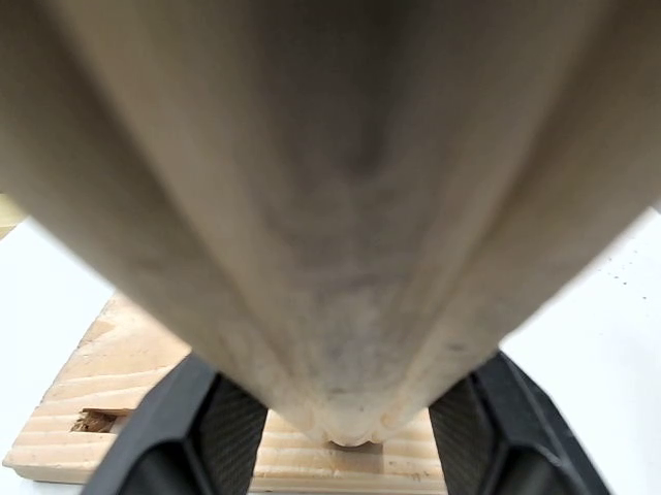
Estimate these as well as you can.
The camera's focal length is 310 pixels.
What's the distance to the leg near (331, 207) from the camera position? Answer: 3.3 centimetres
Which is nearest the camera out of the spot at pixel (39, 354) and the spot at pixel (312, 446)? Answer: The spot at pixel (312, 446)
Tell me how far it is between the spot at pixel (362, 127) and the spot at pixel (93, 80). Answer: 2.4 centimetres
